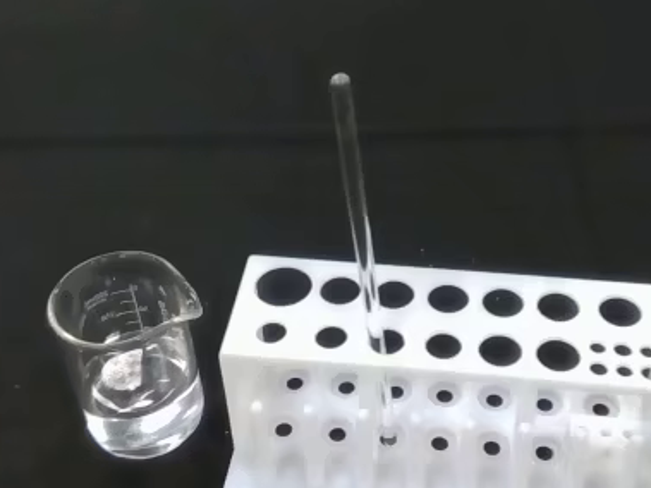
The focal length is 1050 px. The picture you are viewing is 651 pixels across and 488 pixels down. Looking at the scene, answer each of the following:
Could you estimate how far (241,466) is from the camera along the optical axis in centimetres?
57.7

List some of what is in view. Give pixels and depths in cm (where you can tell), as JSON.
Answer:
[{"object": "white test tube rack", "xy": [447, 399], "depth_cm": 51.6}, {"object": "clear glass rod", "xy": [359, 215]}, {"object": "small clear glass beaker", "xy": [127, 356]}]

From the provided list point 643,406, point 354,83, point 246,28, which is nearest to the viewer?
point 643,406

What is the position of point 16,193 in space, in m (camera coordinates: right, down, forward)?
(-0.216, -0.036, 0.755)

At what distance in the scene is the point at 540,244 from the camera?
0.69m

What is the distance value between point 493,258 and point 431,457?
0.617 feet

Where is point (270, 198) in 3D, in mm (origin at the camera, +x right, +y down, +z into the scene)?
(-39, -32, 739)

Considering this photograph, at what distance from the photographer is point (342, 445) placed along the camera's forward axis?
539 millimetres

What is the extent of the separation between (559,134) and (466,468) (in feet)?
1.07

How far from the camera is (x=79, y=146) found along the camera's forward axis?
790mm

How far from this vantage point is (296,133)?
0.79 m

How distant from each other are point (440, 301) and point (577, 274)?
0.15 meters

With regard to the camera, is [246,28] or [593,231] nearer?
[593,231]

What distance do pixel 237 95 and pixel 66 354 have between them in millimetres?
340

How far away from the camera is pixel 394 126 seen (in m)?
0.79

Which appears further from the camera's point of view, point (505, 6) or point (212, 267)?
point (505, 6)

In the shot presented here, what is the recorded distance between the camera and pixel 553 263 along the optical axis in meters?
0.68

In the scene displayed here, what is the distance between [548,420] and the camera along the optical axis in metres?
0.52
